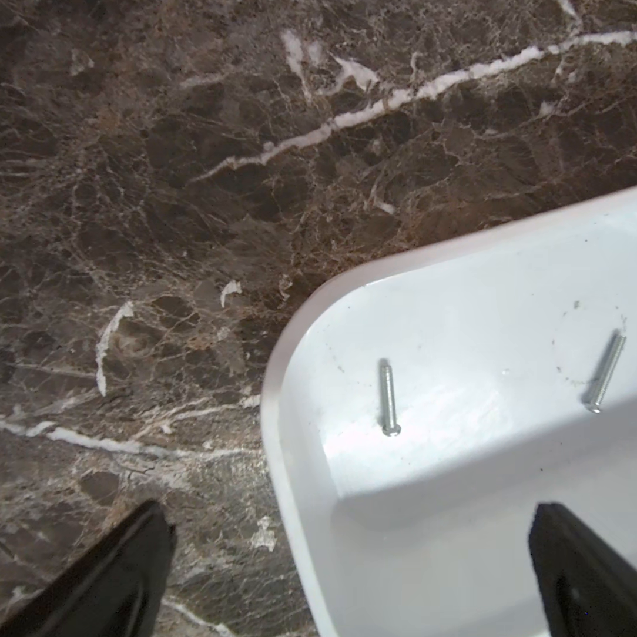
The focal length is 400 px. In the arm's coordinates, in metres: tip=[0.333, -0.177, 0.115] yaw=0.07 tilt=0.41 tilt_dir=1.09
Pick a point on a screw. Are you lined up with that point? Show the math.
Screw: at (593, 399)
Going straight down, the gripper lands at: (305, 384)
Offset right in the picture ≈ 0.165 m
Offset up in the picture ≈ -0.020 m
Picture right, in the arm's axes = (cos(yaw), sin(yaw)) = (cos(0.07), sin(0.07)) = (0.998, 0.070)
Picture up, in the arm's axes = (-sin(yaw), cos(yaw)) = (-0.070, 0.998)
Move = offset right × picture right + offset up × picture up = 0.165 × (0.998, 0.070) + (-0.020) × (-0.070, 0.998) = (0.166, -0.008) m
New position = tip + move = (0.333, -0.177) + (0.166, -0.008) = (0.499, -0.185) m
Length of the move = √(0.166² + (-0.008)²) = 0.166 m
Lined up (within 0.02 m)? 0.166 ≥ 0.02, so no
